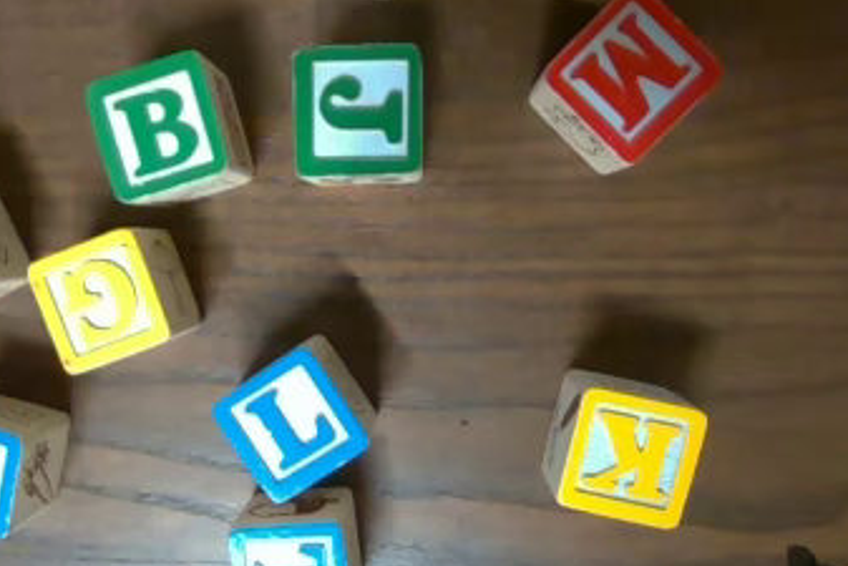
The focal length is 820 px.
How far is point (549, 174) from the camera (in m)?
0.22
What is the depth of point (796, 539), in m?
0.23
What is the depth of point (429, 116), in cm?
21.9
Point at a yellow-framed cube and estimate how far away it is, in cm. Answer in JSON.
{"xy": [114, 293], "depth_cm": 20.3}
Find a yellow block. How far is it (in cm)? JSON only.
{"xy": [640, 433], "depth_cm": 19.5}
